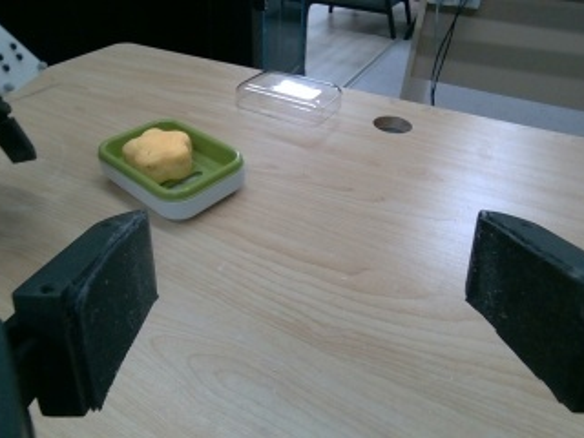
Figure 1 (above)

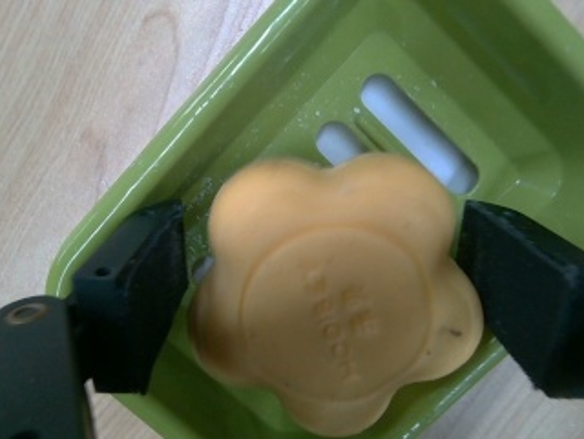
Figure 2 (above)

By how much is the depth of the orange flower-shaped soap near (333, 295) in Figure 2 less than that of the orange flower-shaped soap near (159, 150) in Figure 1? 29.2 cm
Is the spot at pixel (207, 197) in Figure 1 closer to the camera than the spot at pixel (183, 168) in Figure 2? no
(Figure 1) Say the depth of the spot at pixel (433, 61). 145.0 cm
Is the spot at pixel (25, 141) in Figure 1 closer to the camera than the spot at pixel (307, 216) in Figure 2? no
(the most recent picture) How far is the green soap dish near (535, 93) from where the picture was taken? 9.8 cm
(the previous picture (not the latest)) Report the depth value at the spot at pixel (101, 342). 7.1 cm
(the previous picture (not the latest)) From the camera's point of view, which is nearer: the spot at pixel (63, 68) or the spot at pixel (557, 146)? the spot at pixel (557, 146)
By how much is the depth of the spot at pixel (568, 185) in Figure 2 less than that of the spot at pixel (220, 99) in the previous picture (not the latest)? 46.1 cm
